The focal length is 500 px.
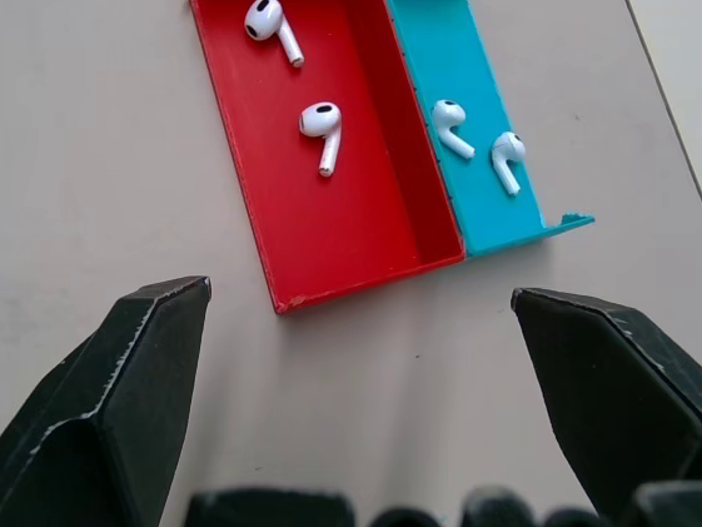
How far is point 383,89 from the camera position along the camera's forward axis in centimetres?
22.2

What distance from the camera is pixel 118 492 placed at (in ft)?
0.198

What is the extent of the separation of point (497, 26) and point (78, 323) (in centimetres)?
25.8

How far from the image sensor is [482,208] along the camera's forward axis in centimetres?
24.2

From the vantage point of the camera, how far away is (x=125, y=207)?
0.593ft

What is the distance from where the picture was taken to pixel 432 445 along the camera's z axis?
0.205 meters

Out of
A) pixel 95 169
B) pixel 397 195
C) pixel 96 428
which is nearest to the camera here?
pixel 96 428

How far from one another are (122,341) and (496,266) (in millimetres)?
199

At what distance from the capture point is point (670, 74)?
32.5 cm

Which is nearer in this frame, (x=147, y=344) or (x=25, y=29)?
(x=147, y=344)

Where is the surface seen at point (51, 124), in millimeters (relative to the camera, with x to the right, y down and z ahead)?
(-111, -52, 177)

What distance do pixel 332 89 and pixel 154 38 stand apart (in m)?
0.078

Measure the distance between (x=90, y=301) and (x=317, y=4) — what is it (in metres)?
0.167

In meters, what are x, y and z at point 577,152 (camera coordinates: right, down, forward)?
(0.126, -0.062, 0.277)

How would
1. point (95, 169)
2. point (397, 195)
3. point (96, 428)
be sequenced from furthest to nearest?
point (397, 195) > point (95, 169) > point (96, 428)

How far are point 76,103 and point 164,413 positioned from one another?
157 millimetres

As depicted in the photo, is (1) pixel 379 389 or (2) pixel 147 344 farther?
(1) pixel 379 389

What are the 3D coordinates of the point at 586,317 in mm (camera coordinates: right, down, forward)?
(37, 9, 79)

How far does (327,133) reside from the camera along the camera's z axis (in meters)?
0.210

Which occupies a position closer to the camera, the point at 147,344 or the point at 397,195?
the point at 147,344

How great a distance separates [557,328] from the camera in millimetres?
88

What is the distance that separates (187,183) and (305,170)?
0.163 feet

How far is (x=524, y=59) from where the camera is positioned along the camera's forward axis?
27.8cm
